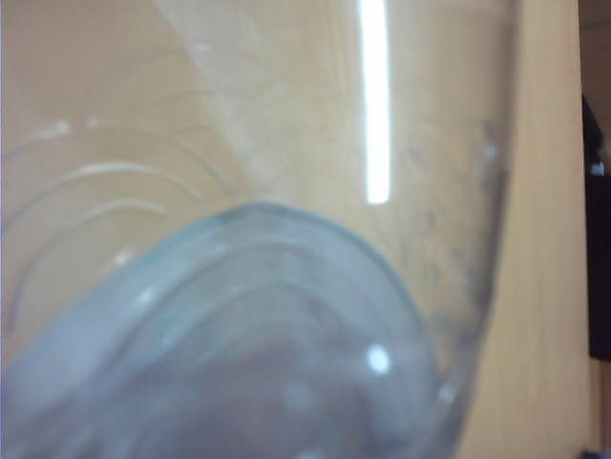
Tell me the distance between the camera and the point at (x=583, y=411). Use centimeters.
68.5
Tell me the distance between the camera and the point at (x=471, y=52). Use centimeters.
35.5
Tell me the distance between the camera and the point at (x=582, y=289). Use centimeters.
62.2
